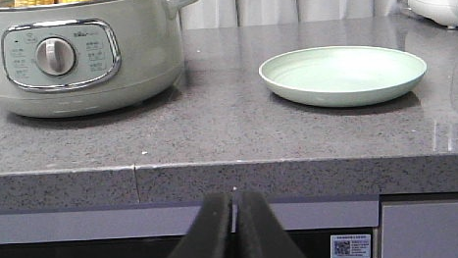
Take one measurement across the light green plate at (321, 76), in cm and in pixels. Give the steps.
Actual span: about 18.6 cm
Opposite edges: (261, 76), (422, 76)
Span in pixels = 422 - 261 = 161 px
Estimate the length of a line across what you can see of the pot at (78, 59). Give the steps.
Actual span: about 12.3 cm
Opposite edges: (73, 2), (83, 114)
Span in pixels = sqrt((83 - 73)^2 + (114 - 2)^2) = 112 px
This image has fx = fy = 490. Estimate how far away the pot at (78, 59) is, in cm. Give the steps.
Depth = focal length * actual span / span in pixels = 490 * 12.3 / 112 = 53.8 cm
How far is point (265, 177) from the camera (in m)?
0.451
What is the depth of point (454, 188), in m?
0.445
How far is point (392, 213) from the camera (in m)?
0.476
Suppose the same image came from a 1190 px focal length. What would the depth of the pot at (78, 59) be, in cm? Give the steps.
Depth = focal length * actual span / span in pixels = 1190 * 12.3 / 112 = 130.7 cm
